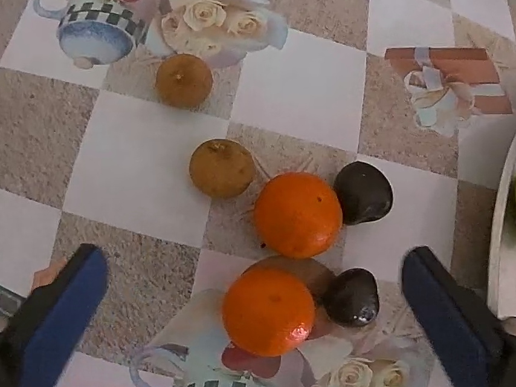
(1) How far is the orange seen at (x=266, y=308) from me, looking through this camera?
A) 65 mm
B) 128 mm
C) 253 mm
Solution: B
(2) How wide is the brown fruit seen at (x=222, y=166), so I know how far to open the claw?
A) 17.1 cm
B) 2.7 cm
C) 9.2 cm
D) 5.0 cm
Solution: B
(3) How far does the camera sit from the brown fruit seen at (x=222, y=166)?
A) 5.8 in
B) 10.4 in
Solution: A
